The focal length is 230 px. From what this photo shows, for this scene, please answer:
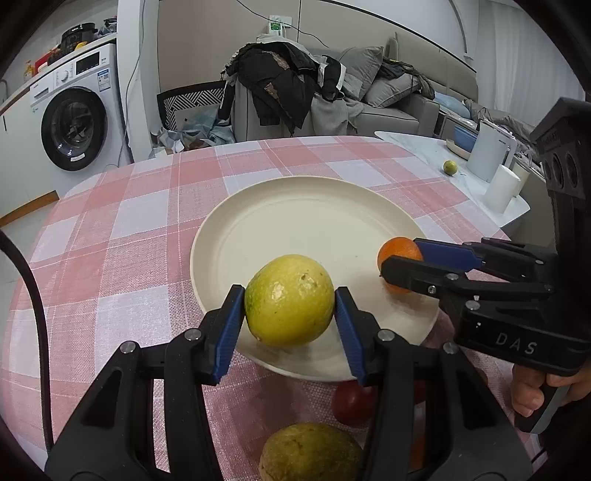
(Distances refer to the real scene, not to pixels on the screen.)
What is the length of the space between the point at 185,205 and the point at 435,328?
0.885ft

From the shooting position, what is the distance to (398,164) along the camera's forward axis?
0.351 meters

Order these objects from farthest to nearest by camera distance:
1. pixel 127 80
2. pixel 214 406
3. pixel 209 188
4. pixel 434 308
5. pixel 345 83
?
1. pixel 345 83
2. pixel 127 80
3. pixel 209 188
4. pixel 434 308
5. pixel 214 406

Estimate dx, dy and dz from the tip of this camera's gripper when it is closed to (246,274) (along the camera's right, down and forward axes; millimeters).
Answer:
(-32, -3, 37)

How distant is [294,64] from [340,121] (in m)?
0.366

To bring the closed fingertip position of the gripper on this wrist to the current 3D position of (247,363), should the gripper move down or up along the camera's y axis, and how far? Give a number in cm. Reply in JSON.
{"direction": "down", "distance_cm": 4.7}

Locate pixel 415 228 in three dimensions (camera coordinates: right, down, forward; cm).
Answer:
(11.7, -0.4, 18.8)

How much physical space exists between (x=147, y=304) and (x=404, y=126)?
153.8 centimetres

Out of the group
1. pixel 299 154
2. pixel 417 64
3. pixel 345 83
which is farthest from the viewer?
pixel 417 64

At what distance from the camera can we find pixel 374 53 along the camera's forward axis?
3.340 feet

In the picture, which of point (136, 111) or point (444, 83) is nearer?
point (136, 111)

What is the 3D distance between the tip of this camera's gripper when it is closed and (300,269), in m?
0.030

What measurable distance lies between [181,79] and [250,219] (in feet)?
5.321

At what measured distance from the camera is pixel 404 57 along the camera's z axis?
144.3 centimetres

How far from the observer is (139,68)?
0.700 m

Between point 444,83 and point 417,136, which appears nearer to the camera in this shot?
point 417,136

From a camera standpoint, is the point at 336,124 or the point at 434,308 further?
the point at 336,124

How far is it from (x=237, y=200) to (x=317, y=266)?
119 mm

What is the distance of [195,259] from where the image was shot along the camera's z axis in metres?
0.149

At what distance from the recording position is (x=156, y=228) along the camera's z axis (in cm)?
20.5

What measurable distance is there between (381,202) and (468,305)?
0.164 m

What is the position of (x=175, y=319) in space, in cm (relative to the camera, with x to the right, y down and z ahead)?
(-8.2, 6.2, 13.9)

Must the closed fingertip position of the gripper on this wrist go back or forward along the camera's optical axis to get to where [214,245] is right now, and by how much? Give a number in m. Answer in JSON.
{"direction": "forward", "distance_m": 0.045}

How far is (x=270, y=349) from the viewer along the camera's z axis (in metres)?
0.122

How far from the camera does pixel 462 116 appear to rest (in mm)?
1480

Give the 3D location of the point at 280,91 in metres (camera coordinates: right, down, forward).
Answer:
(-0.039, -0.566, 0.792)

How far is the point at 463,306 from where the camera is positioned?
68mm
